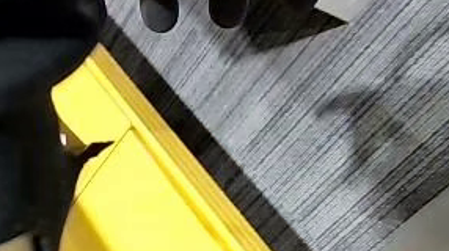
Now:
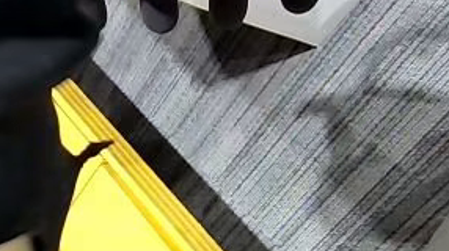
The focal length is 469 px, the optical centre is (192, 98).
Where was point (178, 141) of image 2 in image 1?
[203, 114]
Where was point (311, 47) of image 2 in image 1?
[343, 23]
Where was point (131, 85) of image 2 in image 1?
[159, 57]
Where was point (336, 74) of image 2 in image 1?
[367, 50]
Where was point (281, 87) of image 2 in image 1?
[310, 62]
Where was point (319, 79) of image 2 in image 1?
[349, 55]
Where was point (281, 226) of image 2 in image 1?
[302, 201]
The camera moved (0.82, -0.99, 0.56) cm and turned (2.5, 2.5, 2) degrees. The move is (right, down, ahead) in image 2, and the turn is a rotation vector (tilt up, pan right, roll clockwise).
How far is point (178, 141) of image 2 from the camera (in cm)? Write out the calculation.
Match in image 1: (203, 114)
Lens distortion: small
Corrected for the turn = (203, 114) rotated by (-2.5, -2.5, -2) degrees = (183, 134)
Parallax in y = 134 - 141 = -7 px, too small to triangulate
Depth ≈ 68.5 cm
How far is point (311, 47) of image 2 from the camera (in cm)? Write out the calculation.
Match in image 1: (343, 23)
Lens distortion: small
Corrected for the turn = (343, 23) rotated by (-2.5, -2.5, -2) degrees = (318, 40)
Parallax in x = 318 - 311 = 7 px, too small to triangulate
Depth ≈ 58.2 cm
